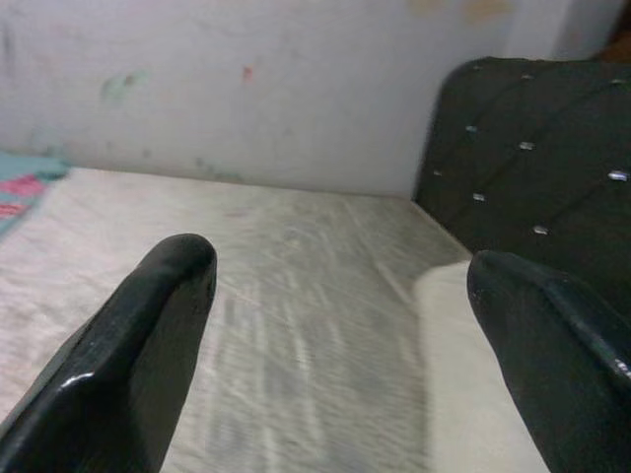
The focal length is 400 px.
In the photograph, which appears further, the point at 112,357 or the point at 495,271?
the point at 495,271

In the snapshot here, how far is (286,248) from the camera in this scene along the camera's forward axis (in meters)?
1.06

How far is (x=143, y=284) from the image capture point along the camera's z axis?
0.239 feet

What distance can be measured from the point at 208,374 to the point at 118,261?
400 millimetres

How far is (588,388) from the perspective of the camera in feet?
0.21

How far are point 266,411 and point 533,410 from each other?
0.56 m

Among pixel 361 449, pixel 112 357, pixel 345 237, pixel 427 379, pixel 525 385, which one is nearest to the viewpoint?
pixel 112 357

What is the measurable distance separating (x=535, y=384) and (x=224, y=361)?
63.7 cm

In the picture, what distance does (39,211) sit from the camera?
1.03 m

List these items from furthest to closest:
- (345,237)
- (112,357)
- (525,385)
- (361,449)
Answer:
(345,237) → (361,449) → (525,385) → (112,357)

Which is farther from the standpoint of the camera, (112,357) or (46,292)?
(46,292)

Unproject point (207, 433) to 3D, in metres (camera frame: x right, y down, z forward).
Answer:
(-0.150, 0.263, 0.530)

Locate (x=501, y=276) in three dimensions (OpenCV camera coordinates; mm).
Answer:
(40, 9, 89)

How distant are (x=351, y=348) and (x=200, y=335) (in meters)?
0.68

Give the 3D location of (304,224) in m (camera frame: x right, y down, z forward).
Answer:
(-0.050, -0.033, 1.236)

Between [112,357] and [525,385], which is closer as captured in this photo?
[112,357]

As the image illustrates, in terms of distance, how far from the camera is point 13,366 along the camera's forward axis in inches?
22.82

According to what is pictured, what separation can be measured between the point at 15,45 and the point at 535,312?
165.0cm

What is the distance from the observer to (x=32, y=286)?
2.467 ft

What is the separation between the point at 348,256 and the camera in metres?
1.08

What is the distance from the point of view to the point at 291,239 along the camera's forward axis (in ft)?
3.67

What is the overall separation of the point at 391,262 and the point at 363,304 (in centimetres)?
24.7

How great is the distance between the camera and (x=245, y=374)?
63.6 centimetres
